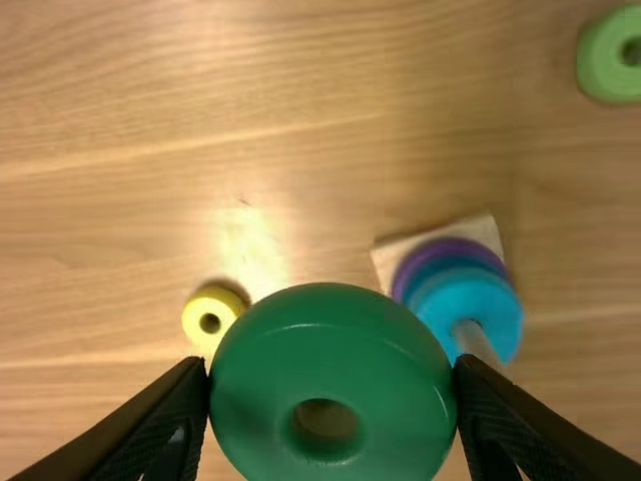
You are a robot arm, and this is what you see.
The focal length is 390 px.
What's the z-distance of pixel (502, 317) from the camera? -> 21.0 centimetres
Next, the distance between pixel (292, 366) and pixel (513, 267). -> 24.7 centimetres
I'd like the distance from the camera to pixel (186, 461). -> 7.2 centimetres
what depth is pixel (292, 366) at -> 8.0 centimetres
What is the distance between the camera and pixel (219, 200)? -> 28.9 centimetres
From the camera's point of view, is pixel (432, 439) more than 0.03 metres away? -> yes
